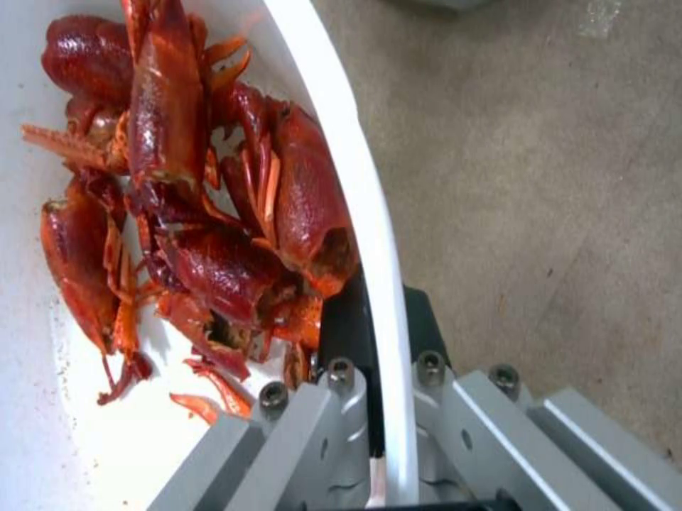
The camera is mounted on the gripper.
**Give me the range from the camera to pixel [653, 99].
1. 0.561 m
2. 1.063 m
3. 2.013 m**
1.

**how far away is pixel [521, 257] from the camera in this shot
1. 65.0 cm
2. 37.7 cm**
1.

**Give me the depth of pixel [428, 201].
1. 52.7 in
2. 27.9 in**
2.

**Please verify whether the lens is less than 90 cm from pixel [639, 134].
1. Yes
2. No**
1.

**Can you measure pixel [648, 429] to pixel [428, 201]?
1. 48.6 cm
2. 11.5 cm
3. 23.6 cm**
1.

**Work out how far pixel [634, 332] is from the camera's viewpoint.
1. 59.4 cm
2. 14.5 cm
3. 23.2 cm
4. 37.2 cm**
1.

